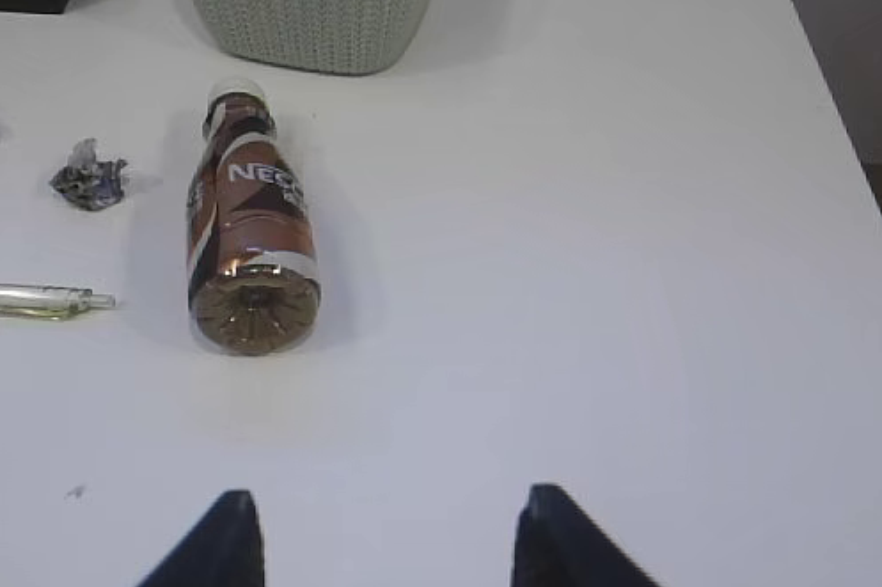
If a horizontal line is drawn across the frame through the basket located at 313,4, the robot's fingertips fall below it.
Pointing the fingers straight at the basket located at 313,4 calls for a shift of 0.032 m left and 0.037 m up.
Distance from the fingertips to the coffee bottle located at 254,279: 0.254 m.
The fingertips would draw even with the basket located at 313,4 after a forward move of 0.425 m.
